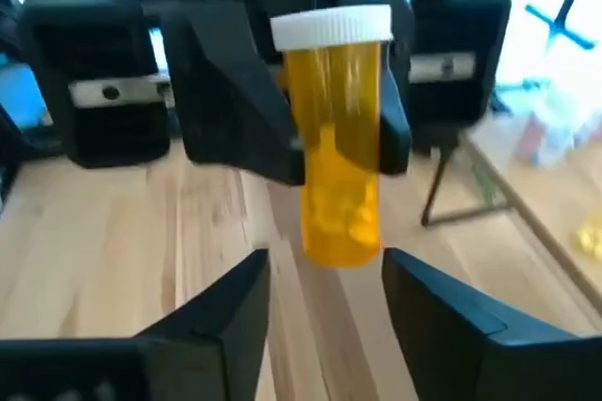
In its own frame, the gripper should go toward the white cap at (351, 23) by 0.0 cm to the right and 6.4 cm up.
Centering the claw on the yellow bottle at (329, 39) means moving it 0.4 cm to the left and 6.1 cm up.
